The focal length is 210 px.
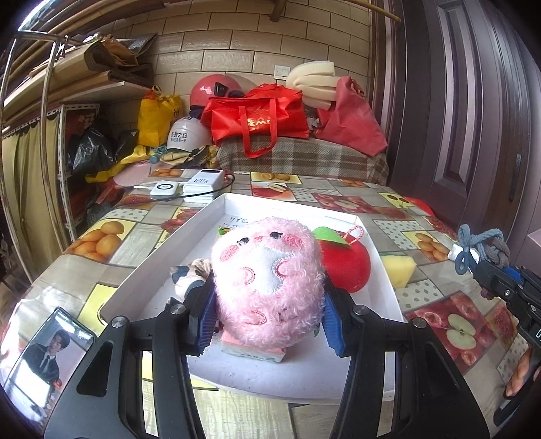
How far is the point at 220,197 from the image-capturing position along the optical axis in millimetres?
352

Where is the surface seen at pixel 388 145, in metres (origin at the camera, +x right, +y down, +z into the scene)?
(0.576, -0.362, 0.828)

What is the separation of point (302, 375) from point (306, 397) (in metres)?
0.021

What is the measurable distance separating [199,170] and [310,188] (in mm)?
353

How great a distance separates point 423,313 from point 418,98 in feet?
3.192

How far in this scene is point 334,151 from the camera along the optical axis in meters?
0.771

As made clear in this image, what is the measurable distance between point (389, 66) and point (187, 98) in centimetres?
106.1

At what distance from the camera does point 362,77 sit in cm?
92.3

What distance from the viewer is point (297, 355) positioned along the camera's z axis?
0.492 ft

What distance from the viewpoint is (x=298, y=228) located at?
0.110 m

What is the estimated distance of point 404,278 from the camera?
0.228 meters

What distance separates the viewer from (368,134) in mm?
717

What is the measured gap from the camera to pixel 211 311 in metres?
0.083

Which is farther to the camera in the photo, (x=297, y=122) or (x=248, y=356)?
(x=297, y=122)

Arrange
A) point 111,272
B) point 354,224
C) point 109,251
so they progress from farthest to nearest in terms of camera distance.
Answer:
point 354,224 > point 109,251 > point 111,272

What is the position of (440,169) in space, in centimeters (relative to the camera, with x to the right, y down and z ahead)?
(77.5, -23.2, 67.7)

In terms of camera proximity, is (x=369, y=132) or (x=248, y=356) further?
(x=369, y=132)
